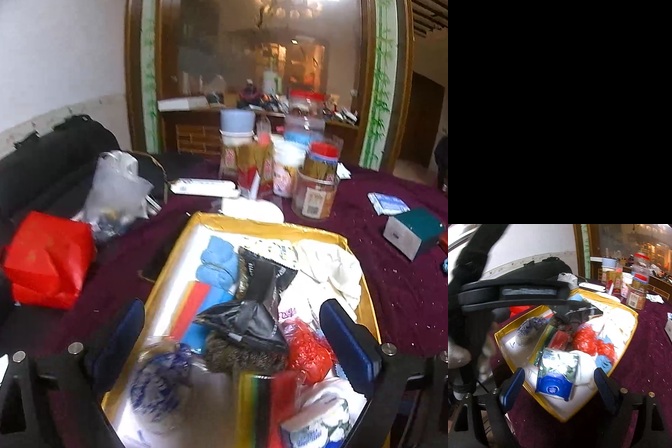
Measured from the camera, the gold-rimmed tray located at <265, 226> is 317mm away.
The distance between the lens and the spot at <305, 68> is 1089mm.
Comparing the spot at <341, 120> and the black plastic bag located at <250, 323>, the more distant object is the spot at <341, 120>.
Looking through the camera, the spot at <56, 140> is about 887mm away.
The black plastic bag located at <250, 323> and the gold-rimmed tray located at <265, 226> are 178mm apart.
The distance from the camera to the spot at <330, 131> is 1107mm.
In this image, the depth of the spot at <146, 190> is roughly 910mm.
